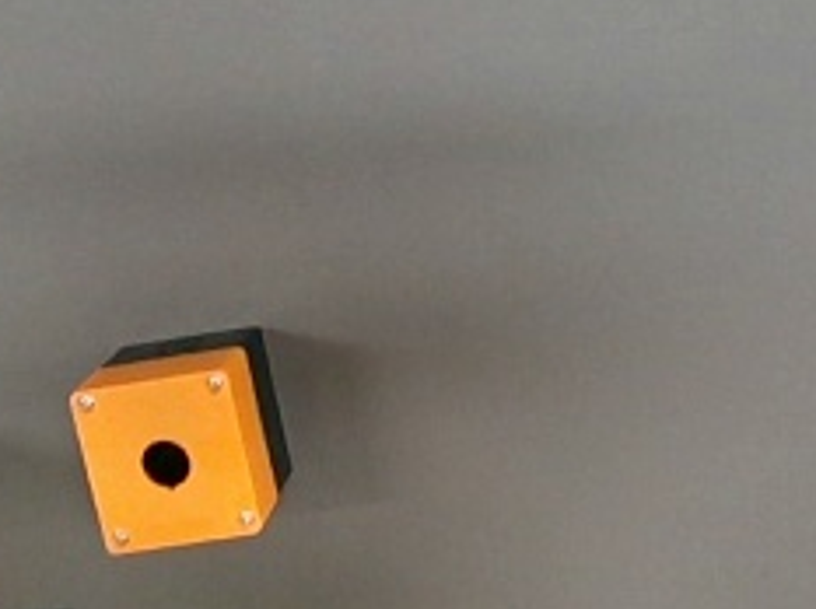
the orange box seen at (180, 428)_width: 86 mm
